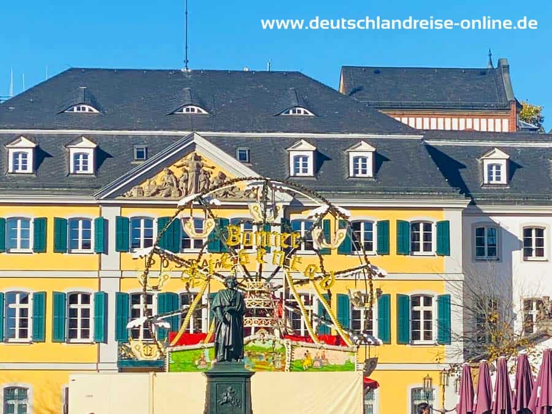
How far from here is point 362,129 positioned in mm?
62250

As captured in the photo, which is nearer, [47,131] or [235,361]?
[235,361]

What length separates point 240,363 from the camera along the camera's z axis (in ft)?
111

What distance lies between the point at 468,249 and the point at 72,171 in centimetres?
1499

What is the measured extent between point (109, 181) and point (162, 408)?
1875 cm

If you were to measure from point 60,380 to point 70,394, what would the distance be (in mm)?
15906

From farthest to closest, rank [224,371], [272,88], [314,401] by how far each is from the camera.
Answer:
[272,88]
[314,401]
[224,371]

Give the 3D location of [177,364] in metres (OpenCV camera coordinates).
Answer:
(-2.63, 4.20, 44.22)

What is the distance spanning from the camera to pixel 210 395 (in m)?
33.4

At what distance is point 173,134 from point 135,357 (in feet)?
40.6

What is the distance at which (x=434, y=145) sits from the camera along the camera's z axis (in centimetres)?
6400

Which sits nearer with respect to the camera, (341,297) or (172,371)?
(172,371)

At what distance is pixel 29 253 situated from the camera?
194 feet

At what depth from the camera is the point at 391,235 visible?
60.2 meters

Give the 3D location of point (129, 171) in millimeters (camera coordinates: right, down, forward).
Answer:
(-5219, -1269, 59156)

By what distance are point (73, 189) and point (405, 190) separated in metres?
12.0

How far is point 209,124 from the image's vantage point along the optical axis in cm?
6216

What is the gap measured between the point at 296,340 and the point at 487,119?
33.4 meters

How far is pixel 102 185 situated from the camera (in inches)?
2344

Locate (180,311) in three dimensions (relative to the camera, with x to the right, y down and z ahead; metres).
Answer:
(-2.70, 2.95, 46.88)

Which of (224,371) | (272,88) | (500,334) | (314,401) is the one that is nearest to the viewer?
(224,371)

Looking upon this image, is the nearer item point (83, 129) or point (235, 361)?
point (235, 361)

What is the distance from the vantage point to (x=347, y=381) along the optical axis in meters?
42.5
